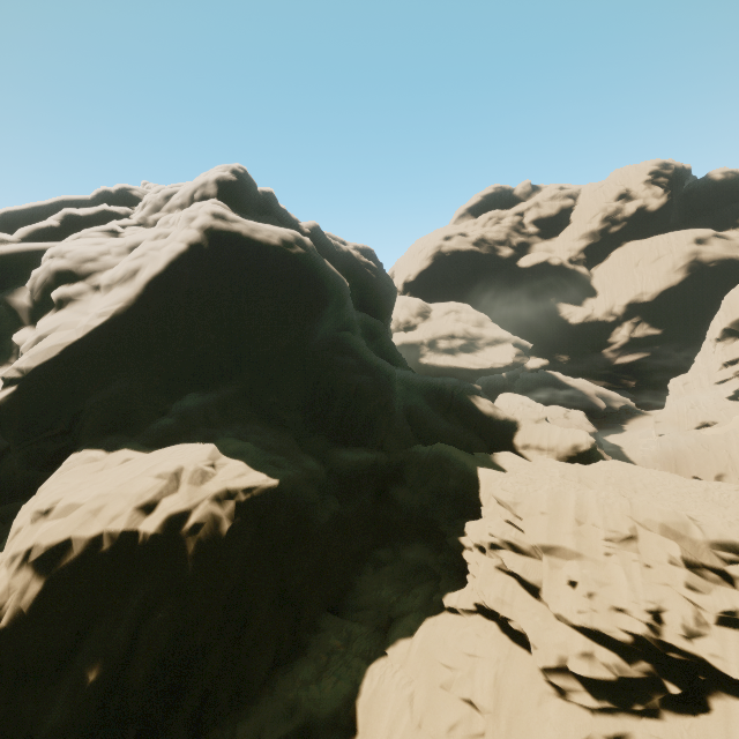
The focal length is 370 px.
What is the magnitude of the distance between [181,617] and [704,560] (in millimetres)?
16295

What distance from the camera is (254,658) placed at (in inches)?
470

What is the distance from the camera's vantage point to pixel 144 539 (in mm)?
11750

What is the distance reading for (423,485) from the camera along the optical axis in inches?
833

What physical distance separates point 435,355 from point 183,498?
2728 inches

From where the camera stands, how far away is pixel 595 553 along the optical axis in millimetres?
12758

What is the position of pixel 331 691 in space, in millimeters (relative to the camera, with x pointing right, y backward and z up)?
(-1130, -11125, -9682)

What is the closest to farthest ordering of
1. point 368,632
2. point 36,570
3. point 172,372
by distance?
point 36,570
point 368,632
point 172,372

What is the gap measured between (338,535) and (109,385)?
543 inches

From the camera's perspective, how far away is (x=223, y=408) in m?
21.3

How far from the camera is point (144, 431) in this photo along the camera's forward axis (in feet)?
57.7

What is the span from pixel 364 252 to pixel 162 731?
5559 cm

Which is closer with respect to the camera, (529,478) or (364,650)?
(364,650)

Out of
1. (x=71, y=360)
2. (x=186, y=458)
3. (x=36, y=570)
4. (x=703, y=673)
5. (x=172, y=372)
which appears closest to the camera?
(x=703, y=673)

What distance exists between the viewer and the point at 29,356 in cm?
1831

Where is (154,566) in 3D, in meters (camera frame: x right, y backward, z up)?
(-6.72, -11.52, -6.14)

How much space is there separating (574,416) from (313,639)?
174 ft

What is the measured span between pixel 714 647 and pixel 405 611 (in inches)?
351

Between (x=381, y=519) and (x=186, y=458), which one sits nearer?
(x=186, y=458)

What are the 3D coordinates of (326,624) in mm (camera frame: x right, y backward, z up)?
(-1675, -14297, -9851)

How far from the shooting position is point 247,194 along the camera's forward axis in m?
39.8

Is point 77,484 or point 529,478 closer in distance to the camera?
point 77,484

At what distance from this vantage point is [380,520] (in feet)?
65.6
